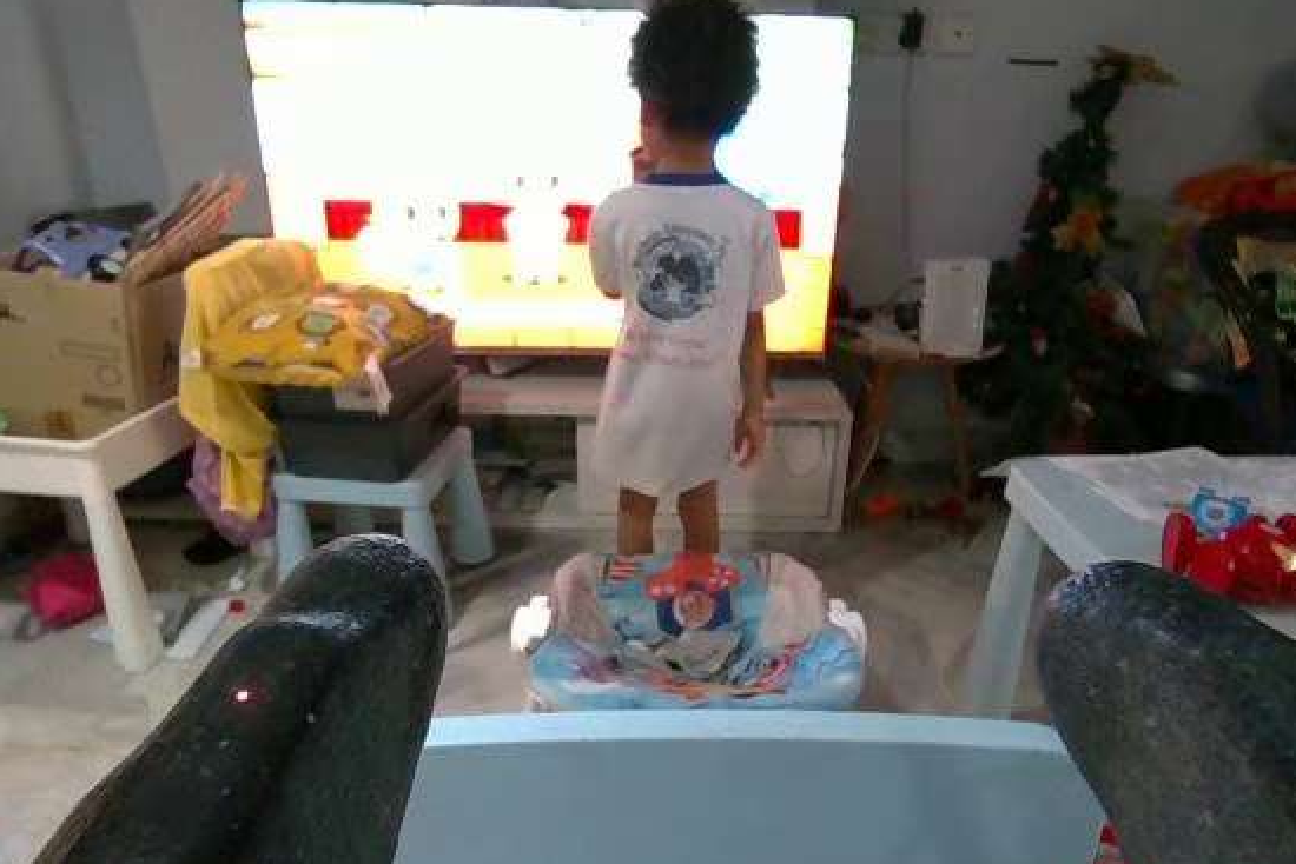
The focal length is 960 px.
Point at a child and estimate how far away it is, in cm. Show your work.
Pixel: (679, 243)
Edges: (595, 271), (779, 267)
Size in pixels = sqrt((779 - 595)^2 + (271 - 267)^2) = 184 px
Physical size: about 25.6 cm
Depth = focal length * physical size / size in pixels = 960 * 25.6 / 184 = 133.6 cm
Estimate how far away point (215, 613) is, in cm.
168.3
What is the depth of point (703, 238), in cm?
126.5
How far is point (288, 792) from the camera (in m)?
0.065
